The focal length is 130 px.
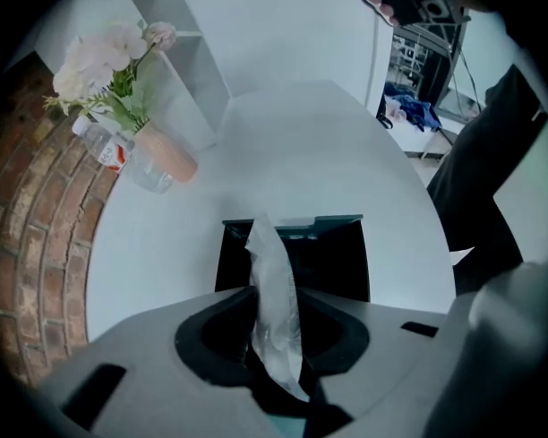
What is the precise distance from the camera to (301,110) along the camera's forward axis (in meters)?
0.276

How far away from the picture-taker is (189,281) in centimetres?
16.1

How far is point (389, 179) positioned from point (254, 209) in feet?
0.721

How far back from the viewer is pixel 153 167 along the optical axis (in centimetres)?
19.5

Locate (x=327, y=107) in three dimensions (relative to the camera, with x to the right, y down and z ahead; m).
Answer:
(0.133, -0.277, 0.270)

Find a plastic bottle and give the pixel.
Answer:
(119,154)

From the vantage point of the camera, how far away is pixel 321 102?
0.284m

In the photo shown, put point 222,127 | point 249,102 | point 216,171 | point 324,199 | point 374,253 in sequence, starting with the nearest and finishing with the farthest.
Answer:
1. point 374,253
2. point 324,199
3. point 216,171
4. point 222,127
5. point 249,102

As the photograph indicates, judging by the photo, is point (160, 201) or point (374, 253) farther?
point (160, 201)

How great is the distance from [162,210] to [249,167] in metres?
0.184

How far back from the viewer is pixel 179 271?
0.167m

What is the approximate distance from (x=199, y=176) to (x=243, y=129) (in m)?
0.149

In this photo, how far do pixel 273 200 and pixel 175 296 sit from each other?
0.202 metres

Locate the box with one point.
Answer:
(336, 260)

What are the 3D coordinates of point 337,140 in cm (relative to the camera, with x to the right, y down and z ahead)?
(11.9, -14.9, 22.2)

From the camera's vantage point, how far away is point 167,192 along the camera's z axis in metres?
0.230

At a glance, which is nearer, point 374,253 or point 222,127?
point 374,253

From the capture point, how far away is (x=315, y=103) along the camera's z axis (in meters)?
0.285

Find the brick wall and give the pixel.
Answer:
(29, 253)

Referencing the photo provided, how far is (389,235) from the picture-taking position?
5.83 inches
